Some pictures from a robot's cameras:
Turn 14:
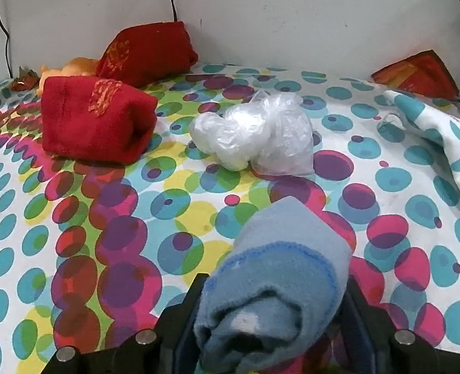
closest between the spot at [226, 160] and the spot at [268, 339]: the spot at [268, 339]
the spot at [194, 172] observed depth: 0.18 m
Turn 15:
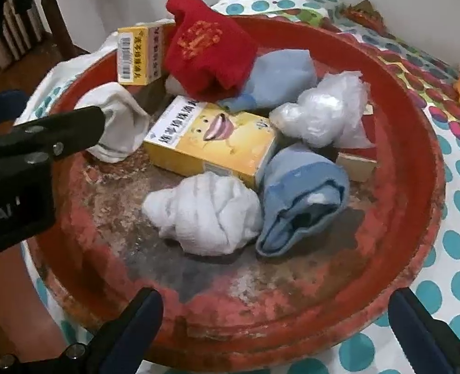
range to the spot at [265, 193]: 0.16 m
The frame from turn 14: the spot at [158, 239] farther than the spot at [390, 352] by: 0.09 m
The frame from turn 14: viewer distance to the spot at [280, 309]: 0.07 m
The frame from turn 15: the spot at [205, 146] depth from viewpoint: 0.19 m
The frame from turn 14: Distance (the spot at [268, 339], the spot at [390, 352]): 0.04 m
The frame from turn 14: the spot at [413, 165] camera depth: 0.17 m
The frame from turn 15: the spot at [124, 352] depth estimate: 0.08 m
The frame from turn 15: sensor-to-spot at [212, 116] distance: 0.20 m
